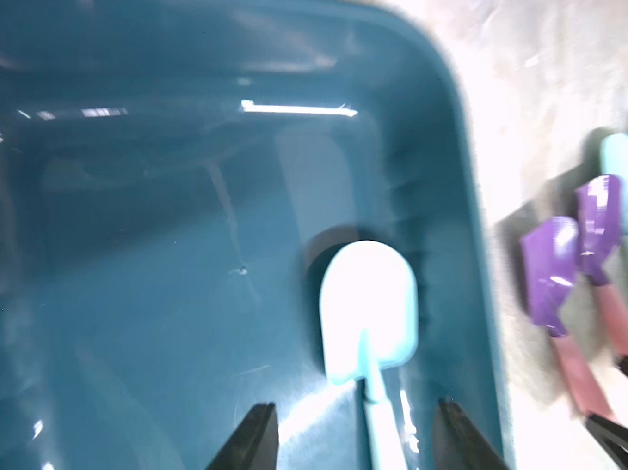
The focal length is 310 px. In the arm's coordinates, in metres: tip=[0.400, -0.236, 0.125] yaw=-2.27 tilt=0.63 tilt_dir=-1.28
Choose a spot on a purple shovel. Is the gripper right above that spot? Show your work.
Purple shovel: pixel (551, 242)
Going straight down, the gripper lands at: (291, 333)
Error right in the picture ≈ 0.227 m
Error up in the picture ≈ 0.055 m
Picture right, in the arm's axes = (cos(yaw), sin(yaw)) = (cos(-2.27), sin(-2.27)) = (-0.644, -0.765)
Picture up, in the arm's axes = (-sin(yaw), cos(yaw)) = (0.765, -0.644)
Move = error right × picture right + error up × picture up = 0.227 × (-0.644, -0.765) + 0.055 × (0.765, -0.644) = (-0.104, -0.209) m
Target = tip + move = (0.400, -0.236) + (-0.104, -0.209) = (0.296, -0.445) m
Distance to move = √((-0.104)² + (-0.209)²) = 0.233 m
Lined up (within 0.02 m)? 0.233 ≥ 0.02, so no
